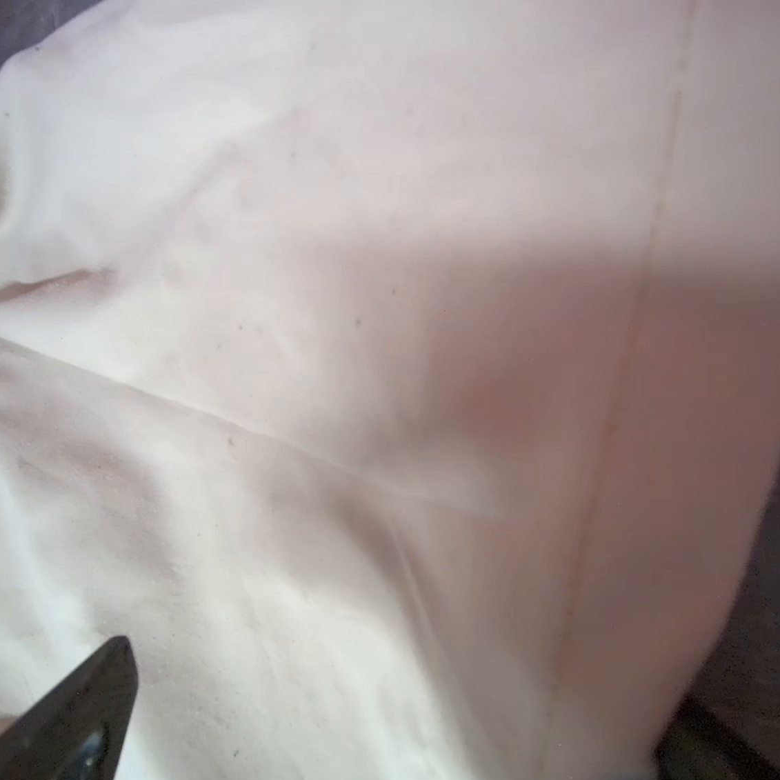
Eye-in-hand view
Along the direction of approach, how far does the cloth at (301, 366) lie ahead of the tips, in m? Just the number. 0.059
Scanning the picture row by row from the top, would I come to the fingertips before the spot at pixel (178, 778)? yes
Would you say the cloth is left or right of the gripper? left
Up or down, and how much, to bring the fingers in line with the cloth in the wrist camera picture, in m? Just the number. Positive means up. +0.037
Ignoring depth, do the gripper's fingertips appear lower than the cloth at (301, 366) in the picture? yes
